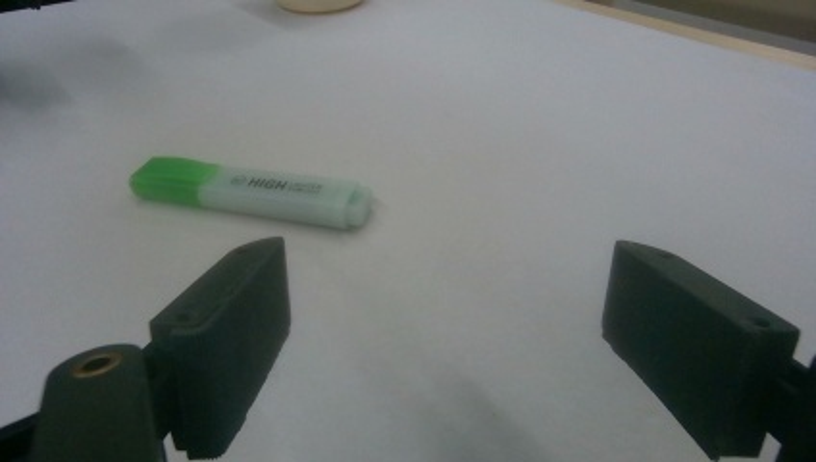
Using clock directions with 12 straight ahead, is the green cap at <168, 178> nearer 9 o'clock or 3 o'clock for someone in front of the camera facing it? 3 o'clock
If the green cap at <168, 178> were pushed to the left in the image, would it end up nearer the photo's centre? no
